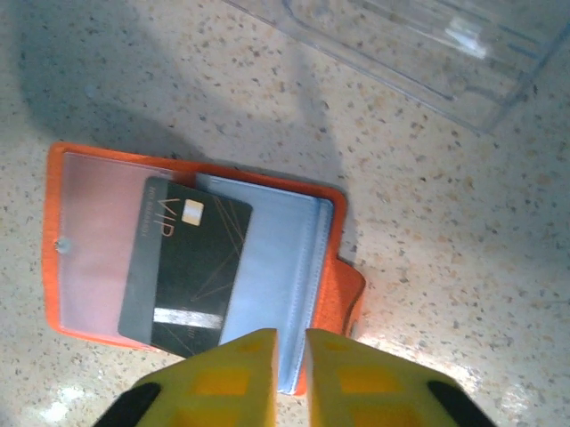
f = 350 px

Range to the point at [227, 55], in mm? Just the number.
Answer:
166
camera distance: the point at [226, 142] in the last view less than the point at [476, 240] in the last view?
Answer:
No
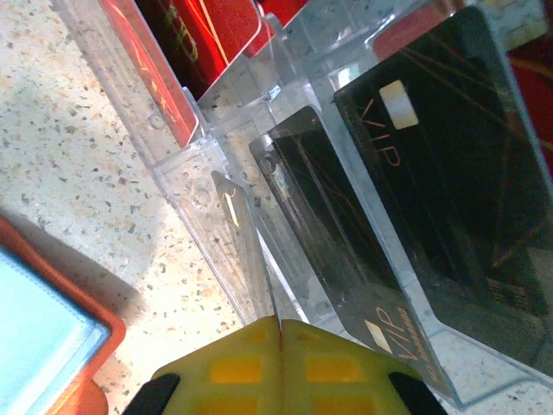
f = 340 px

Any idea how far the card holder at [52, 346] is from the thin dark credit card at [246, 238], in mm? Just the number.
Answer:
101
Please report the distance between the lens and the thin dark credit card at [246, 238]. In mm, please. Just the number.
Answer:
146
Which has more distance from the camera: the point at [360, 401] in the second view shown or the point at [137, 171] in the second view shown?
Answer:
point at [137, 171] in the second view shown
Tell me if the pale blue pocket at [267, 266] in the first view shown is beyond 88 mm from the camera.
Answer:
Yes
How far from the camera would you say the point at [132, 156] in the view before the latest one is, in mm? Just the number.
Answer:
169
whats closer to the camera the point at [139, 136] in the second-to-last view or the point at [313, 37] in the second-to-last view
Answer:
point at [313, 37] in the second-to-last view
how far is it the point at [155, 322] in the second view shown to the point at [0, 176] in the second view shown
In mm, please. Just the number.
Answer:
90
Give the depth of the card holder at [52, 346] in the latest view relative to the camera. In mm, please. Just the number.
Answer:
151
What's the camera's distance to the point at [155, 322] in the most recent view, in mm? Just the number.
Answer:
155
